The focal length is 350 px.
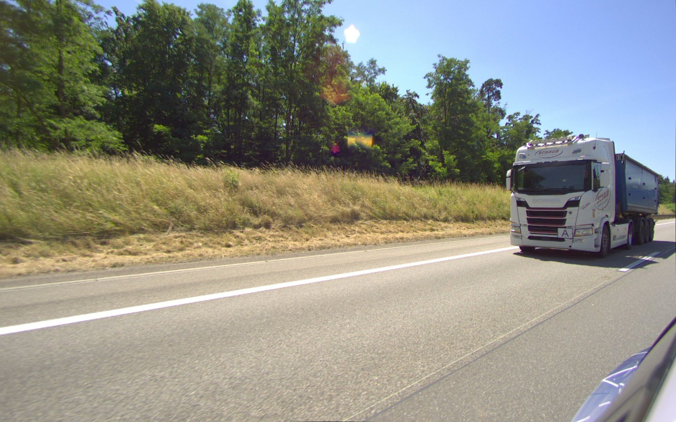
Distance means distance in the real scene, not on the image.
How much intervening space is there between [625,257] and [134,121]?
32.6 metres

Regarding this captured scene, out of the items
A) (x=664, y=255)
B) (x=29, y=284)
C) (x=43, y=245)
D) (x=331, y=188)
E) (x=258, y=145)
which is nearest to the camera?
(x=29, y=284)

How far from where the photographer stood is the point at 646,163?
47.6 feet

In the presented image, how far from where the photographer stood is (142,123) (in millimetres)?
26493

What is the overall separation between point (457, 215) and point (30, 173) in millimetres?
20165

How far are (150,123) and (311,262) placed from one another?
23535 millimetres

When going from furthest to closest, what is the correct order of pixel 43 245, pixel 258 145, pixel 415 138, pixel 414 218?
pixel 415 138, pixel 258 145, pixel 414 218, pixel 43 245

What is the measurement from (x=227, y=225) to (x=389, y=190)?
1026cm

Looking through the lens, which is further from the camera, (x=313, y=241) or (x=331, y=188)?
(x=331, y=188)

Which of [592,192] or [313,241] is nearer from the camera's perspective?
[592,192]

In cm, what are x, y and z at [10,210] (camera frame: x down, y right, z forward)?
(10, -813, 881)

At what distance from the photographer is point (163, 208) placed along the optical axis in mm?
11667

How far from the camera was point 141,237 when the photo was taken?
10.3 m

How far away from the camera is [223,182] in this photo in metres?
14.3

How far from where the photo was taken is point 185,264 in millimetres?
8785

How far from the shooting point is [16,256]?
8.06 metres

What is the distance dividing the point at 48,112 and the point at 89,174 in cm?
1387

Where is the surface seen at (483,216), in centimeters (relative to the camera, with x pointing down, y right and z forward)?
(66, 1028, 2386)

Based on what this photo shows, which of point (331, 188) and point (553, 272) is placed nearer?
point (553, 272)

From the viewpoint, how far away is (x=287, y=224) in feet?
44.6

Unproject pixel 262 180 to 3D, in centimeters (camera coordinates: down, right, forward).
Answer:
(-113, -315, 1551)

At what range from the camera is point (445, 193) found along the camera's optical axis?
23913 mm

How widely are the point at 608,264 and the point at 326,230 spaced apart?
9.01 meters
